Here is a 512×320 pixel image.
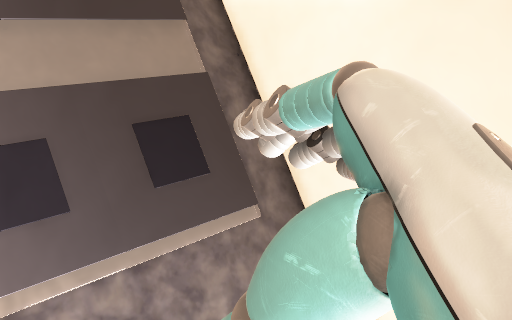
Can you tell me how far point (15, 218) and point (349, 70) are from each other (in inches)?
19.93

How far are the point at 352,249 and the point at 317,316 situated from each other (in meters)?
0.019

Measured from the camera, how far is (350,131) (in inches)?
4.65

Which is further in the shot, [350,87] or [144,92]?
[144,92]

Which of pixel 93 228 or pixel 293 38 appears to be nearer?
pixel 93 228

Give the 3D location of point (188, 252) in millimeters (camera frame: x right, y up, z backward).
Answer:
(-98, -134, -669)

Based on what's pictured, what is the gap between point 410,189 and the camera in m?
0.092

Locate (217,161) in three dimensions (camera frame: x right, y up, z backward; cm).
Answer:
(-6.1, -0.2, -73.4)

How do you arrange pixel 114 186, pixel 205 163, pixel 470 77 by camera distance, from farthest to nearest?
1. pixel 205 163
2. pixel 114 186
3. pixel 470 77

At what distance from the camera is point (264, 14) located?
31.47 inches

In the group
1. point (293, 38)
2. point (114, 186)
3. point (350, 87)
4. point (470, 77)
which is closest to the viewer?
point (350, 87)

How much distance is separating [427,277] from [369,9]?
63.0cm

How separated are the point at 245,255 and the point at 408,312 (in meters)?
0.656

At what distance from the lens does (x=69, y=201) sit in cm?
57.7

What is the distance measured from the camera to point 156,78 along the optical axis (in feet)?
2.351

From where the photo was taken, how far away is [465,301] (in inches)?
2.91

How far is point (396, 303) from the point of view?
8.7 centimetres

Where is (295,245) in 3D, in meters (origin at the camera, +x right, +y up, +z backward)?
(0.009, -0.019, -0.104)

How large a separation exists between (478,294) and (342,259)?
0.096 feet

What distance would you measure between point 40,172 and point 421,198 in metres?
0.561

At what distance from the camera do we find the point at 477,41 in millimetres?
556

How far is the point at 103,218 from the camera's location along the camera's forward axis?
0.595 meters

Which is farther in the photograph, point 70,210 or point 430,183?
point 70,210
